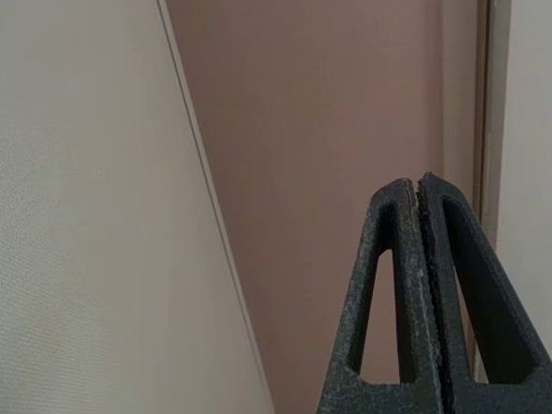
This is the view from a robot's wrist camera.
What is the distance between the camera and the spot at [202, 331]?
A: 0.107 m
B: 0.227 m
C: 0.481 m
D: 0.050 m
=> C
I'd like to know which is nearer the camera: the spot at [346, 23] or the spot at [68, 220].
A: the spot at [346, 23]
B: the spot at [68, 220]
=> B
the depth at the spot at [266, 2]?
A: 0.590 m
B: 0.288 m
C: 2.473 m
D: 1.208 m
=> A
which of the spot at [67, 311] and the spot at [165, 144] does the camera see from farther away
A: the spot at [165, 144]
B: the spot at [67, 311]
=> A
